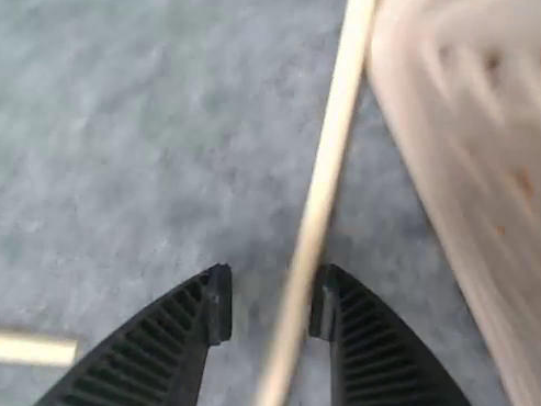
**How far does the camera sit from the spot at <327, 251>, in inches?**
5.4 in.

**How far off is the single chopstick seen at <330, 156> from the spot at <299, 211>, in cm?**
About 1.8 cm, straight-line.

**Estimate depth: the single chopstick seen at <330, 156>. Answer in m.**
Approximately 0.124 m.

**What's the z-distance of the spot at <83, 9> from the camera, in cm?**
11.2 cm.

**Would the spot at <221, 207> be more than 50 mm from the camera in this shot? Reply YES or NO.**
YES

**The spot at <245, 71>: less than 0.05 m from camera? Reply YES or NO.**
NO

